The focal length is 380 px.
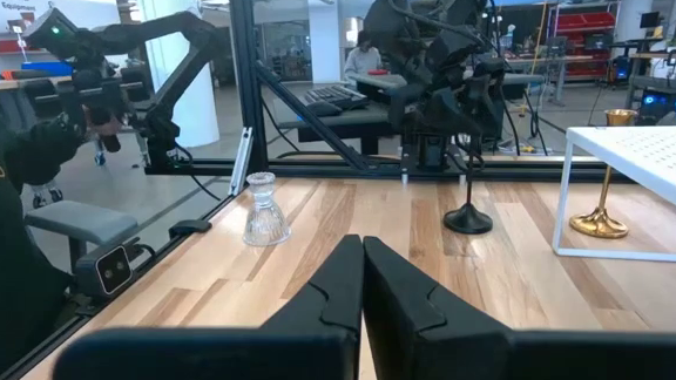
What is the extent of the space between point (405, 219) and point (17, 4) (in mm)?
4050

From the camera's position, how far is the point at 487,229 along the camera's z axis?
538 mm

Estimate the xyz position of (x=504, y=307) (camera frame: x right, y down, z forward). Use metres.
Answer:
(0.164, 0.117, 0.385)

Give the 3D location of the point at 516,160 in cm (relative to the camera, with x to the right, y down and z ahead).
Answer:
(36.0, -6.0, 78.3)

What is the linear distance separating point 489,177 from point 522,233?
0.737ft

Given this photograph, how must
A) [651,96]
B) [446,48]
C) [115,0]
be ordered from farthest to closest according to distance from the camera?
1. [115,0]
2. [651,96]
3. [446,48]

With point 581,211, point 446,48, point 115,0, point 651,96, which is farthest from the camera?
point 115,0

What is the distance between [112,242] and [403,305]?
17.99 inches

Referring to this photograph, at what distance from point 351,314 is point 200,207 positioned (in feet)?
2.266

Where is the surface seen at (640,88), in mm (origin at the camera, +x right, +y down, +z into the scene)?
(2748, -925, 3558)

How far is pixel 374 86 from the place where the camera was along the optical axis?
4.073 feet

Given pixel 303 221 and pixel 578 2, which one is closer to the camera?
pixel 303 221

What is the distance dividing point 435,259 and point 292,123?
48.5 cm

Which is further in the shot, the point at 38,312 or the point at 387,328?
the point at 38,312

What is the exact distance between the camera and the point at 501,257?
1.556 ft

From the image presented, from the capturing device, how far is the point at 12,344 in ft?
1.161

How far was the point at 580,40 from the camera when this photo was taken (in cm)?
385.9

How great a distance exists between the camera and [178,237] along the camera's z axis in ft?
1.841

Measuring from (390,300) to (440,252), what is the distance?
0.438 meters

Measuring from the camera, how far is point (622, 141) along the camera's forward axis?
0.368 metres

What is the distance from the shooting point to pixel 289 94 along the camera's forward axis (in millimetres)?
748

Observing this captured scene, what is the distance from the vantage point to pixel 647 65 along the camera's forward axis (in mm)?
3674

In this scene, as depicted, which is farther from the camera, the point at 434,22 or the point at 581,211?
the point at 581,211
